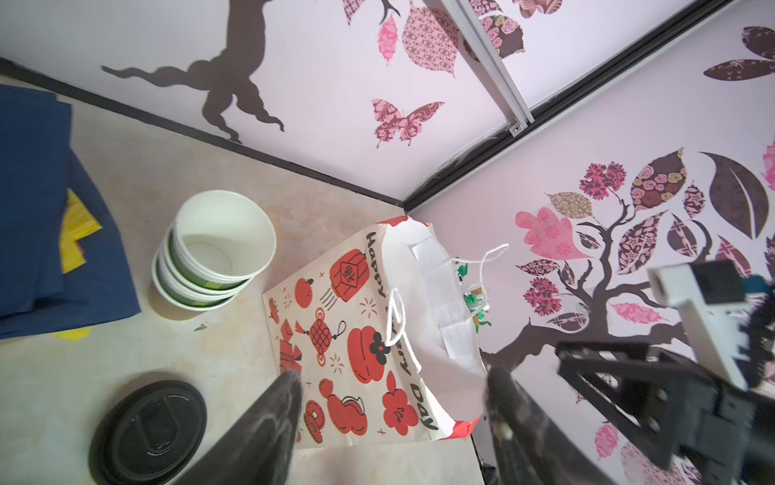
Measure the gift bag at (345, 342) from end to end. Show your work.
Actual span ≈ 28.5 cm
Opposite edges: (275, 355), (473, 319)
Apparent span = √((473 - 275)² + (355 - 319)²) = 201 px
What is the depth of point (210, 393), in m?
0.333
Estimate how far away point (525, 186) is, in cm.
72.9
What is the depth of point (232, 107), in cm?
48.1
